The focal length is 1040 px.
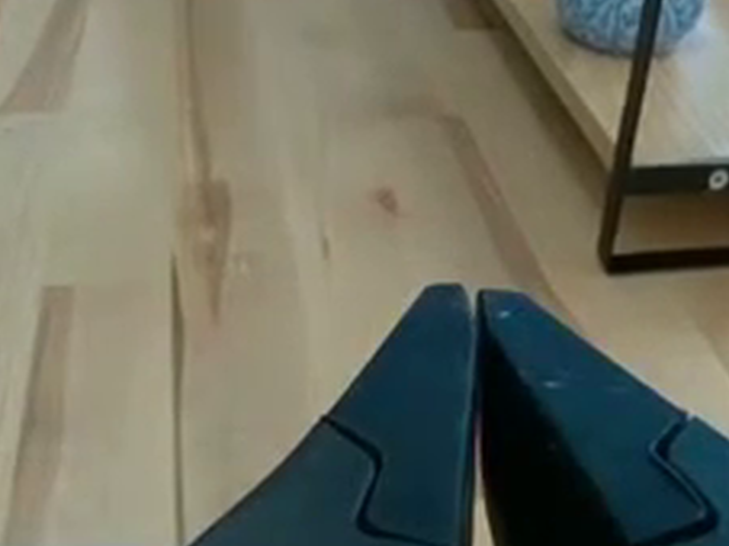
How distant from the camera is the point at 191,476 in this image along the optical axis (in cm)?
29.8

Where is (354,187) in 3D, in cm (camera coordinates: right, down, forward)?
(-0.3, -3.5, 42.6)

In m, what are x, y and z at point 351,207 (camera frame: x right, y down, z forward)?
(-0.005, -0.027, 0.412)

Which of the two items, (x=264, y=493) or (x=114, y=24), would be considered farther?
(x=114, y=24)

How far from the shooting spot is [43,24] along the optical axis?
1.800 ft

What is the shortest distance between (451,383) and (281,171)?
1.172ft

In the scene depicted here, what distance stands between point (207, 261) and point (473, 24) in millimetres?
264

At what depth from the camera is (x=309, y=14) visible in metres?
0.574

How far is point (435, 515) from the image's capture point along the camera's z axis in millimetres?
64

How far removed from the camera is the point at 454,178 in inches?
17.11

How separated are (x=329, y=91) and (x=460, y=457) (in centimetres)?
43.6

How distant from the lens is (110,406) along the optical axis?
319 mm

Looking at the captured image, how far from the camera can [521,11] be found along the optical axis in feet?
1.568

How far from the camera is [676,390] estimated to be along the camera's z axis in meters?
0.334

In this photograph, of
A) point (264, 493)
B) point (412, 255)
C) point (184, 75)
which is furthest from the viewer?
point (184, 75)

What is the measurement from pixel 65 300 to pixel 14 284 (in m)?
0.022

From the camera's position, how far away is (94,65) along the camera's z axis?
507 mm

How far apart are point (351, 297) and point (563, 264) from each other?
8.2 centimetres

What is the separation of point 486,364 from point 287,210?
325mm

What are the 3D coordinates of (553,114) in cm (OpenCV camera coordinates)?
(8.9, -7.5, 48.4)

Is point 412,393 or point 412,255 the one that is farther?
point 412,255

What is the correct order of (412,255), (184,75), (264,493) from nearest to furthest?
(264,493) < (412,255) < (184,75)

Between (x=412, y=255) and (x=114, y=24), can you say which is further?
(x=114, y=24)
